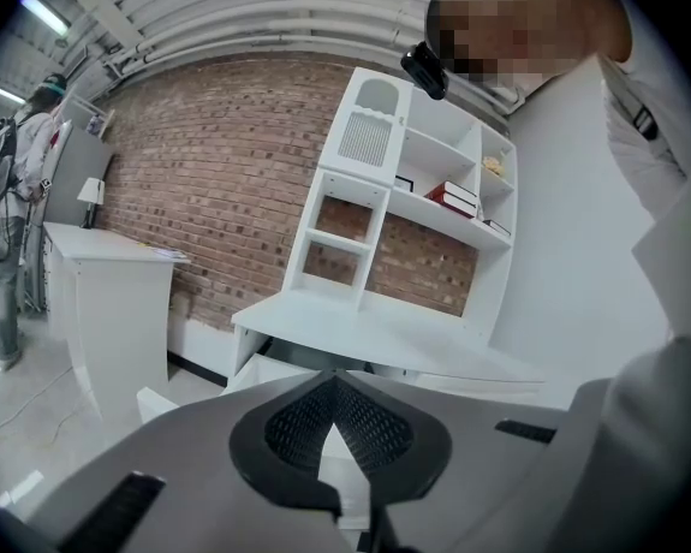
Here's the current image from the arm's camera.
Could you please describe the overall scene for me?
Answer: The photo is a wide-angle view of a room with a brick wall and white pipes along the ceiling. A white desk with shelves above it stands against the wall, with a few books on a shelf, and a small lamp sits on another white piece of furniture to the left. One person is partly visible at the upper right, and another stands at the far left.
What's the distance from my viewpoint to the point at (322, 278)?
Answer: 892 millimetres
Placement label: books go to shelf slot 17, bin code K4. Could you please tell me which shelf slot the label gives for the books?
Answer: Shelf slot 17
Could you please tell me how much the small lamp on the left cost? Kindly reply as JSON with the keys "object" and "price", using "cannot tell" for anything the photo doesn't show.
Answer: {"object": "small lamp", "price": "cannot tell"}
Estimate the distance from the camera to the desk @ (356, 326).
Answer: 487 millimetres
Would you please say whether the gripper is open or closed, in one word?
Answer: Closed
